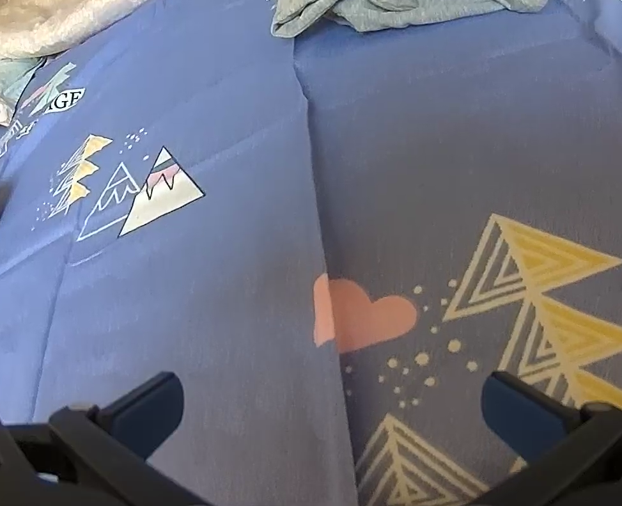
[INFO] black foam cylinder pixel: Not in this picture.
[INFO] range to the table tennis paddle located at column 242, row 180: No table tennis paddle in this image.
